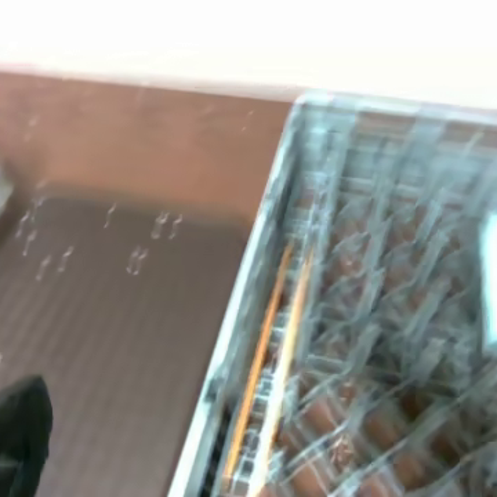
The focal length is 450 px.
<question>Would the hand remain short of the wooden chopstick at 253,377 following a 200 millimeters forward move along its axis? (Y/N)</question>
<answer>Y</answer>
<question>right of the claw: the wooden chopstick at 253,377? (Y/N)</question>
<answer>N</answer>
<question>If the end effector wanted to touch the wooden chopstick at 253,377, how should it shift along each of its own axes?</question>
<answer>25 millimeters to the left; 202 millimeters down; 244 millimeters forward</answer>
